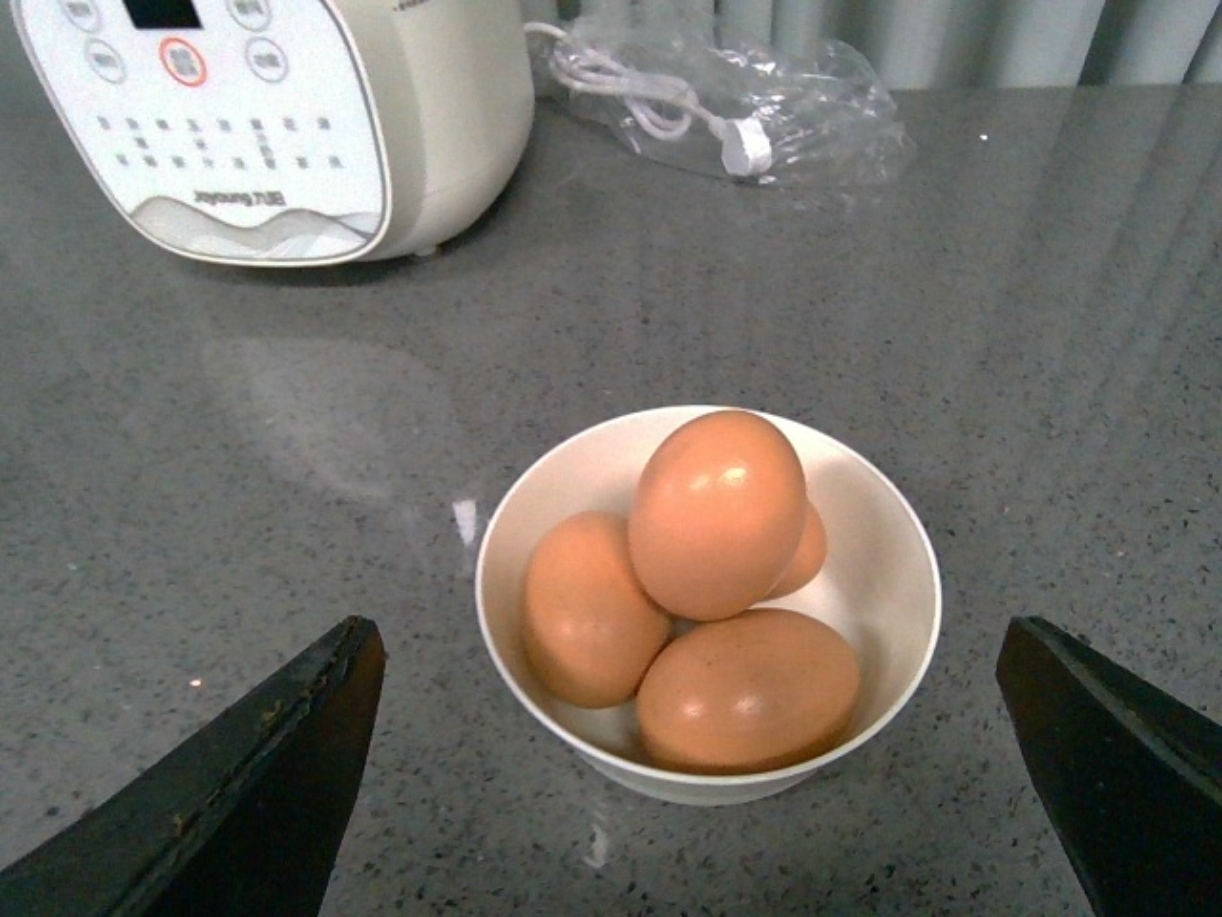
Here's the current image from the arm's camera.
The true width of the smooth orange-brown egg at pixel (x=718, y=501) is 3.9 centimeters.
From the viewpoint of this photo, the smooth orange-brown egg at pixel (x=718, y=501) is 16.8 centimeters away.
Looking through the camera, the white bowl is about 21.3 centimeters away.
